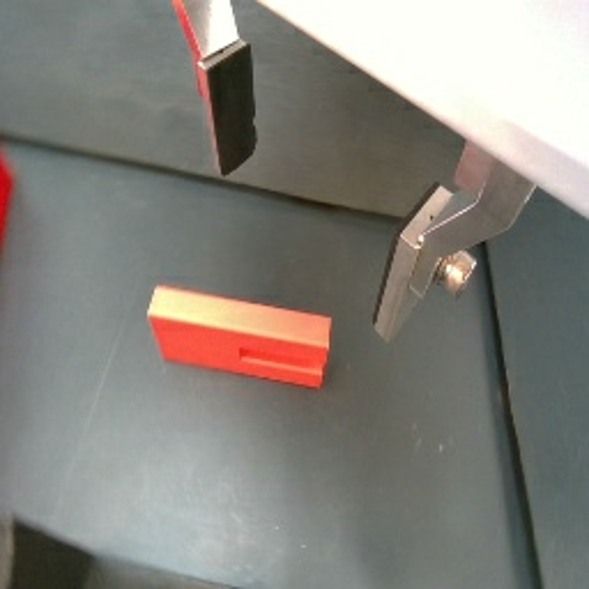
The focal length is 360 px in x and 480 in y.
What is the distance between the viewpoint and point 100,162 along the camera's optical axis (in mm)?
303

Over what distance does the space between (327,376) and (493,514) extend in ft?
0.35

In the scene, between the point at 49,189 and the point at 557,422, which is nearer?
the point at 557,422

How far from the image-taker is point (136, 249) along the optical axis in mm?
265

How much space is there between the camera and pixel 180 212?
0.28m

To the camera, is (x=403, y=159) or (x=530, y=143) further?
(x=403, y=159)

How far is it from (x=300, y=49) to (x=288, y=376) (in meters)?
0.18

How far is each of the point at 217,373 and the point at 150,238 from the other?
0.335ft

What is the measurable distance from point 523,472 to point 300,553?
0.418 ft

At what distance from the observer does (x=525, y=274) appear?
0.793ft

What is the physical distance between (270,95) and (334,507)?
22.1 cm

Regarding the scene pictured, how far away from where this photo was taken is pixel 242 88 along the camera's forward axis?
0.15m

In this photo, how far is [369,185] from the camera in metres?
0.28

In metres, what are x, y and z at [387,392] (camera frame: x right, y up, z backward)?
(0.063, -0.046, -0.226)

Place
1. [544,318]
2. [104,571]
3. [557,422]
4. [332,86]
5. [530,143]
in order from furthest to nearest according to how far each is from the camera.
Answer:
[332,86] > [544,318] > [557,422] > [104,571] > [530,143]

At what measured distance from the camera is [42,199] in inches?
11.10

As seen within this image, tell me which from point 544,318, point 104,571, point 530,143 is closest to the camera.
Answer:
point 530,143

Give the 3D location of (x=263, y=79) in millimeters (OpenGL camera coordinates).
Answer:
(-19, 123, -273)

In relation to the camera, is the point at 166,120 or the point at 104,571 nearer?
the point at 104,571

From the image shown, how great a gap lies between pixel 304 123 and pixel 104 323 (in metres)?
0.18

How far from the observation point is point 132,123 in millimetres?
291

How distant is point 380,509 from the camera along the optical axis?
7.70 inches

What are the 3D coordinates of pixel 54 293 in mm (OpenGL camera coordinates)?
(-161, 1, -245)
